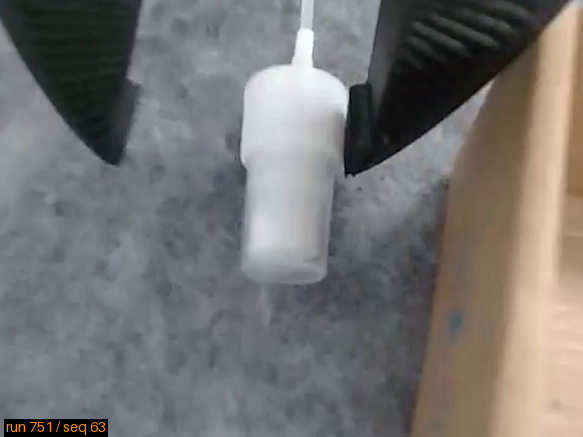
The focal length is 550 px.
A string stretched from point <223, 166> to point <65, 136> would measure 0.038 m.
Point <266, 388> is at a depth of 0.109 m.
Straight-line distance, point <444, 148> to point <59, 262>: 0.090 m.
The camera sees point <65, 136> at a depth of 0.131 m.
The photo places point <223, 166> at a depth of 0.128 m.
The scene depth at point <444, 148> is 0.132 m.
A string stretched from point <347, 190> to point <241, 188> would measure 0.024 m.
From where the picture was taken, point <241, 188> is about 0.126 m away.
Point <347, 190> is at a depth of 0.127 m.
